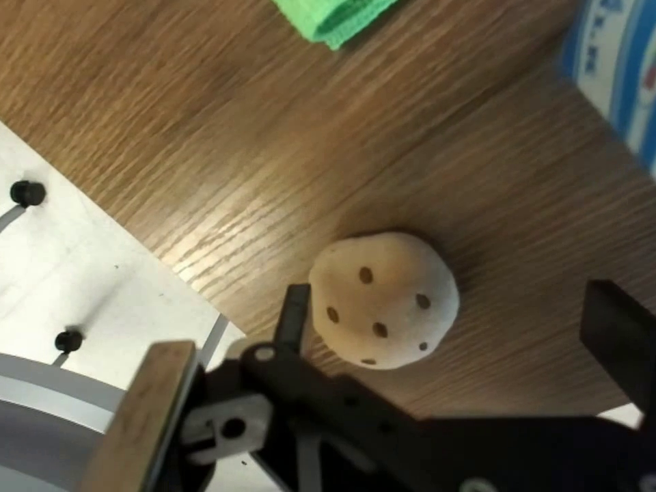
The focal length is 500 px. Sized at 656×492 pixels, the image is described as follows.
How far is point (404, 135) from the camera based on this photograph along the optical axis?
0.530 feet

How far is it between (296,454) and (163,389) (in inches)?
1.15

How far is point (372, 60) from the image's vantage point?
0.15m

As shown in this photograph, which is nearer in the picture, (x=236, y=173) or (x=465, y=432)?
(x=465, y=432)

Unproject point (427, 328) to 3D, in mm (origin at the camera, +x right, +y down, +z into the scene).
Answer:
(34, 28, 167)

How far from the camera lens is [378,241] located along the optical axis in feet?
0.55

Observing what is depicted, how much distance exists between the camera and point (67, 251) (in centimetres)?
119.3

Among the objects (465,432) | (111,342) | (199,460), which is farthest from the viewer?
(111,342)

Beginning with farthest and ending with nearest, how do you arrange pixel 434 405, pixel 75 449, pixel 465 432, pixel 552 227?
pixel 75 449 → pixel 434 405 → pixel 552 227 → pixel 465 432

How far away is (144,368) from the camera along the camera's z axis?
10.9 cm

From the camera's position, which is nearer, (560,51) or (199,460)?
(199,460)

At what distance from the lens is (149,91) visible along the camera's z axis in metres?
0.17

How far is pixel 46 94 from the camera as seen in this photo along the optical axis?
7.21 inches

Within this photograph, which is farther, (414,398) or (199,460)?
(414,398)

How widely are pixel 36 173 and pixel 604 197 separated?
3.834 ft

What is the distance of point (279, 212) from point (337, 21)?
7.8 cm

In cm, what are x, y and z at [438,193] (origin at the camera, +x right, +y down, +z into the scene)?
(3.8, -1.8, 17.0)

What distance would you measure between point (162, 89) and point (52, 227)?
1134 mm

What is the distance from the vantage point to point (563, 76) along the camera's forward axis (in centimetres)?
14.1

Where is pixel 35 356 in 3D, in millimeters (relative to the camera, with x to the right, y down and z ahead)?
(-800, 304, 1443)

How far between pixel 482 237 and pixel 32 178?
1147mm

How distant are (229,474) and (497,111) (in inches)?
63.63

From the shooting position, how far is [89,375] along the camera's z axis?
1.44 metres
